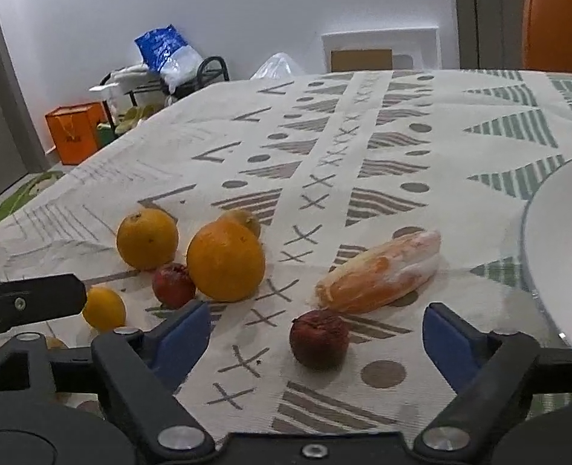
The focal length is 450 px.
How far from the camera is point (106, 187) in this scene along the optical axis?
37.9 cm

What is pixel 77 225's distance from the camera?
0.33m

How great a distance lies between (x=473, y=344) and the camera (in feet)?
0.32

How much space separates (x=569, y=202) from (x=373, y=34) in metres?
1.57

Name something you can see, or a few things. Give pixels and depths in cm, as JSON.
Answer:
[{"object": "patterned desk", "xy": [363, 139], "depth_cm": 35.0}, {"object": "dark red fruit", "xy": [320, 338], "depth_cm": 18.5}]

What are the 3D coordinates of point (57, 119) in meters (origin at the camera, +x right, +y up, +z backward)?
(-1.331, 0.628, -2.317)

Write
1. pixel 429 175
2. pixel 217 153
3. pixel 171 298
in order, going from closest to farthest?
1. pixel 171 298
2. pixel 429 175
3. pixel 217 153

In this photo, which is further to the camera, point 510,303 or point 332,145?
point 332,145

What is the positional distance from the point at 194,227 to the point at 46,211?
17.0 centimetres

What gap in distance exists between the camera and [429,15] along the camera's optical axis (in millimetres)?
1475

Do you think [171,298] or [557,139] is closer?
[171,298]

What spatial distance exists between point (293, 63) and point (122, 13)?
3.193ft

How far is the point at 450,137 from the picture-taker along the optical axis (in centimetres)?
33.1

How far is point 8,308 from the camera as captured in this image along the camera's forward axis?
0.16m

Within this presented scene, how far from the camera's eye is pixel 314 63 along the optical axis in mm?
1764

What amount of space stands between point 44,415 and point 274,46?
1904mm

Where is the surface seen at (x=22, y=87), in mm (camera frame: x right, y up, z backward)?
(-1610, 839, -2293)

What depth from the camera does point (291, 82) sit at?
52.8 centimetres
